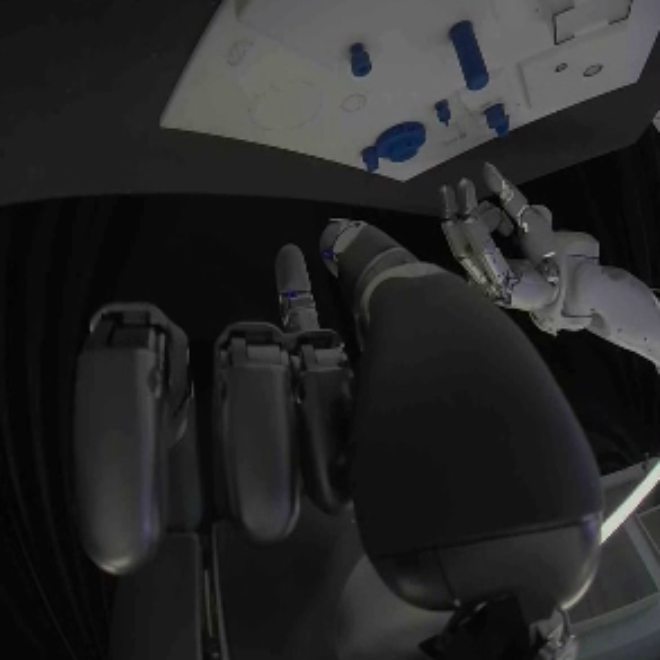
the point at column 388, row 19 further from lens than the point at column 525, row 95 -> No.
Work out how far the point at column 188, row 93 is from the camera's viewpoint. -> 17.5cm.
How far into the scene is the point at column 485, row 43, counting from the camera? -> 17.7cm.
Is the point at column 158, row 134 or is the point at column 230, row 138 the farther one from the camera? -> The point at column 230, row 138.
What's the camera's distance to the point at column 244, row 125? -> 23.2cm.
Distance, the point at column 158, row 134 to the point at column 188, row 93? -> 5.5cm.
